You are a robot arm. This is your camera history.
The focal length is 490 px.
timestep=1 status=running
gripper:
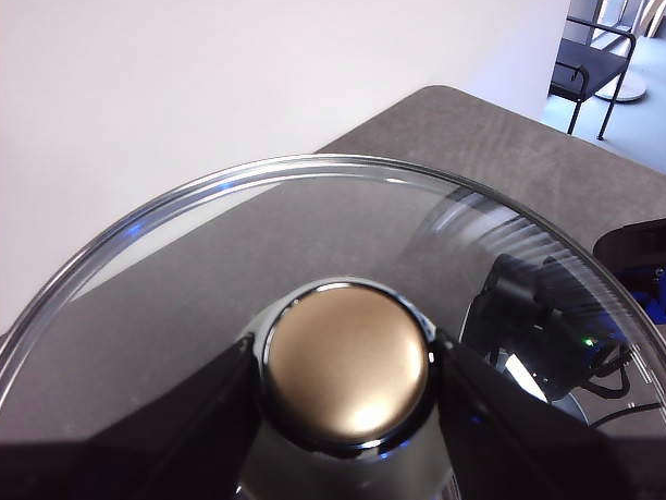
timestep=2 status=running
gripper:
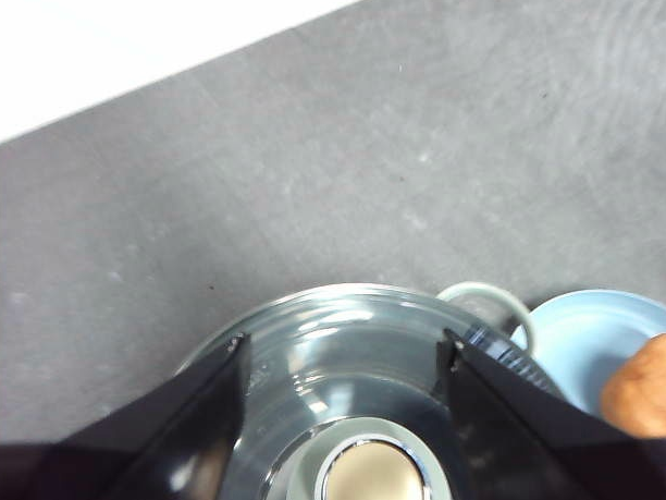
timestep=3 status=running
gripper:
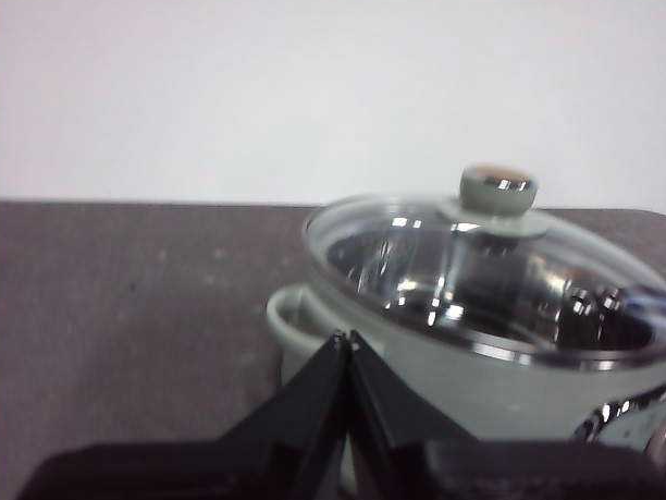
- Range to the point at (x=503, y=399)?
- 22.6 centimeters
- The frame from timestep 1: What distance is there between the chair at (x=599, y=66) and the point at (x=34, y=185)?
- 206.7 centimeters
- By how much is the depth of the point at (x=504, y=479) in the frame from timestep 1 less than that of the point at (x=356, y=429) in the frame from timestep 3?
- 2.1 centimeters
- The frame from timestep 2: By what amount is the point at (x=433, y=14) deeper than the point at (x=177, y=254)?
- 20.6 centimeters
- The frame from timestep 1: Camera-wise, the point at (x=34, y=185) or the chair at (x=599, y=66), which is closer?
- The point at (x=34, y=185)
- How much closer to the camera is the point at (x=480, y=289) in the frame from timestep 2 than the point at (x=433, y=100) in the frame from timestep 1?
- 79.7 centimeters
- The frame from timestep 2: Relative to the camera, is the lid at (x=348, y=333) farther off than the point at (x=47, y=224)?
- No
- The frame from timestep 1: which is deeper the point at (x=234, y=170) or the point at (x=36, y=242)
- The point at (x=36, y=242)
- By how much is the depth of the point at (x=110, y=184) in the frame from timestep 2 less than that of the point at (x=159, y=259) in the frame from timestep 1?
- 22.2 centimeters
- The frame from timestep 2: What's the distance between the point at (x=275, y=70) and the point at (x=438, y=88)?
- 20.0 centimeters
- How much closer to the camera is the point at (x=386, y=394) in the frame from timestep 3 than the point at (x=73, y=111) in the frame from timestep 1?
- 53.5 centimeters
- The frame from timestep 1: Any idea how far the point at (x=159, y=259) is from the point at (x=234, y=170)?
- 58.1 centimeters
